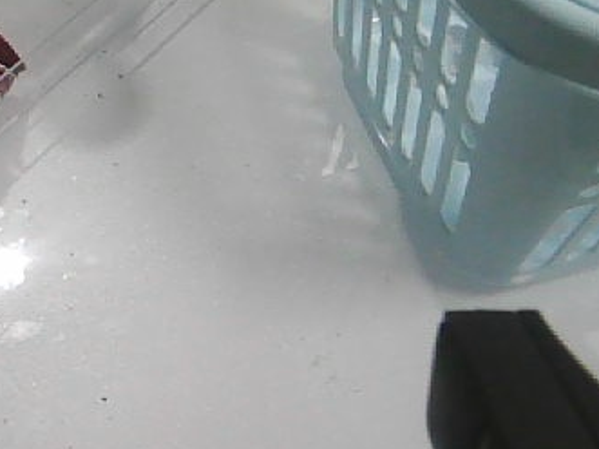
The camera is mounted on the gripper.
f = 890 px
**the camera and the spot at pixel x=572, y=391 more than 3 in apart?
Options: Yes | No**
Yes

**Okay, the spot at pixel x=429, y=283 versus the spot at pixel x=312, y=26: which one's closer to the camera?
Options: the spot at pixel x=429, y=283 | the spot at pixel x=312, y=26**
the spot at pixel x=429, y=283

**Checking: how far is the spot at pixel x=42, y=330 from my camera right now?
Options: 14.2 in | 8.9 in**
14.2 in

**What's the depth to the spot at pixel x=247, y=288?
Options: 21.2 in | 7.4 in | 10.5 in | 15.0 in**
15.0 in

**Length of the straight line joining the spot at pixel x=572, y=391 and the spot at pixel x=42, y=330?
Options: 6.9 in | 34.0 in | 20.0 in | 11.8 in**
11.8 in

**Which object, the spot at pixel x=174, y=118 or the spot at pixel x=482, y=149, has more distance to the camera?
Options: the spot at pixel x=174, y=118 | the spot at pixel x=482, y=149**
the spot at pixel x=174, y=118

**What is the true 3D distance from the spot at pixel x=482, y=149 to the spot at pixel x=429, y=283?
Options: 5.2 in | 7.4 in | 3.7 in**
3.7 in

